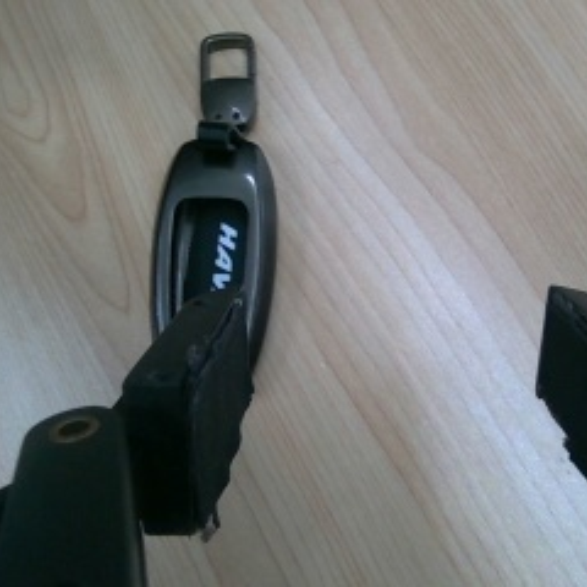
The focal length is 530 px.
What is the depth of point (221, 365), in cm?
7.9
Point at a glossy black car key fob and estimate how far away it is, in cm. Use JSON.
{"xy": [214, 253], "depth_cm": 17.8}
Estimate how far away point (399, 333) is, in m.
0.186
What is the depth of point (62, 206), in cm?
19.7
